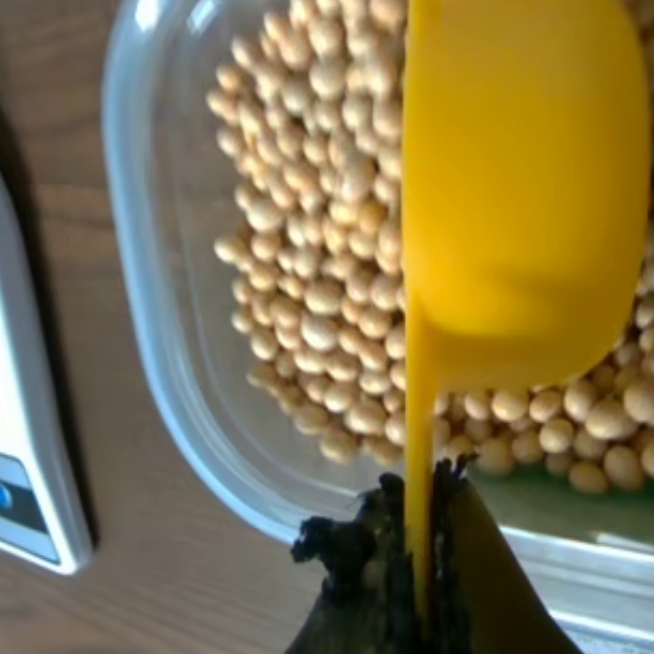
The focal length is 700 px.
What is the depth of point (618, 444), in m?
0.123
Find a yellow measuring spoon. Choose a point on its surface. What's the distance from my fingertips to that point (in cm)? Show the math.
Where the fingertips would meet: pixel (399, 547), depth ≈ 9.5 cm
Yellow measuring spoon: pixel (524, 82), depth ≈ 8.9 cm
Ahead = object depth − fingertip depth = 8.9 − 9.5 = -0.6 cm
Right of the fingertips ≈ 1.6 cm
Down from the fingertips ≈ -6.2 cm
Total distance = √(ahead² + right² + down²) = √((-0.6)² + 1.6² + (-6.2)²) = 6.4 cm
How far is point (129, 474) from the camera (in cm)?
28.5
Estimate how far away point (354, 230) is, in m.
0.137
